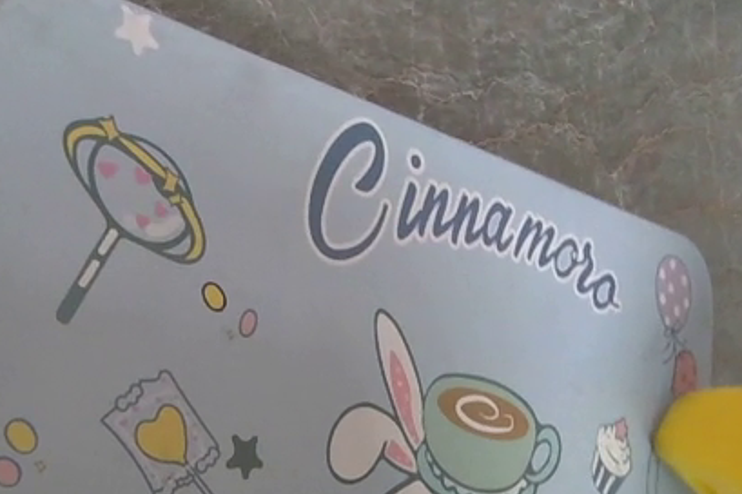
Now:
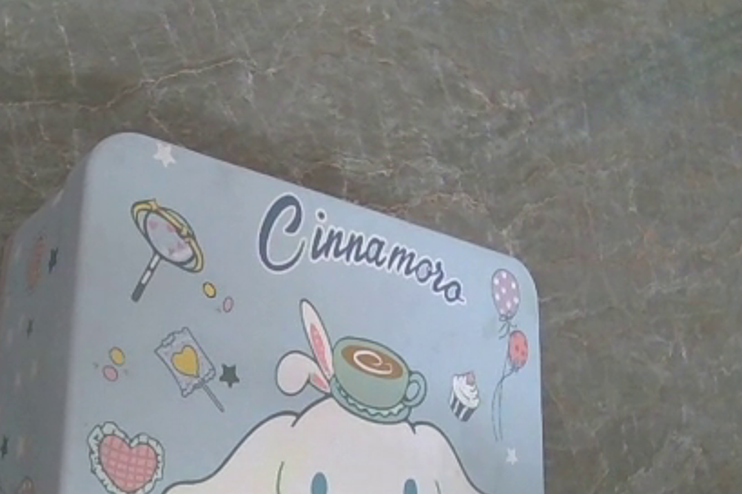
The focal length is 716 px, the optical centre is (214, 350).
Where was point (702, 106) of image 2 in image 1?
out of view
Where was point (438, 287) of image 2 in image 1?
[584, 286]
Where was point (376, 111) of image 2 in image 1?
[463, 7]
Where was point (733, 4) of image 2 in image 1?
out of view
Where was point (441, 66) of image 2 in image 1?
out of view
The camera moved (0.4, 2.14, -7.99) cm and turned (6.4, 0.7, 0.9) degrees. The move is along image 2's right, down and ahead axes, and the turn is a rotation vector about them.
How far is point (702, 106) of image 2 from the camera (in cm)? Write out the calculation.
Same point in image 1: out of view, so can't triangulate
Depth ≈ 53.9 cm
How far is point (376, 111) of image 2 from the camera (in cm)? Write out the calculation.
Same point in image 1: (463, 7)
Lens distortion: small
With the camera's turn undone = (463, 7) rotated by (-6.4, -0.7, -0.9) degrees = (438, 98)
Parallax in x = 438 - 376 = 62 px
Pixels from centre = 438 - 214 = 224 px
Depth = (focal length × move right - pixels from centre × move ahead) / parallax = (716 × 0.4 - 224 × (-7.99)) / 62 = (286.4 - (-1789.76)) / 62 = 2076.16 / 62 = 33.5 cm
